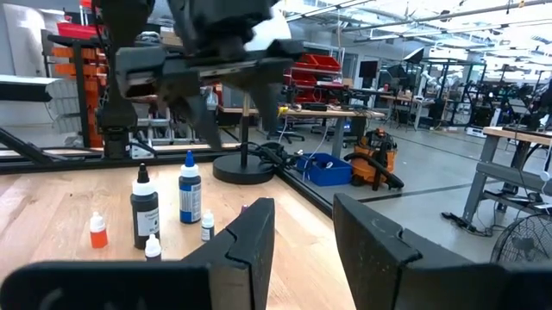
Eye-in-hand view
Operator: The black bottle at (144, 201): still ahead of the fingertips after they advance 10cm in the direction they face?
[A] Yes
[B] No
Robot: A
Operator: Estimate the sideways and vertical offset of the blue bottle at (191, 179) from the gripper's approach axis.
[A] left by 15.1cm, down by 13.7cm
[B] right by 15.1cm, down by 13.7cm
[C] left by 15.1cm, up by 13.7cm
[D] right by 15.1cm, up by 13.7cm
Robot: A
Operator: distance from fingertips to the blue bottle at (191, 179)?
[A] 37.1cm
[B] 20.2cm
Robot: A
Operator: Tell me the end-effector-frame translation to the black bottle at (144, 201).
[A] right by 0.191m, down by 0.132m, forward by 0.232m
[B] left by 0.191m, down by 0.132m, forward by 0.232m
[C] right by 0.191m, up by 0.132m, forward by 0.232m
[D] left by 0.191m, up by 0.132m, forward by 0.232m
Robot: B
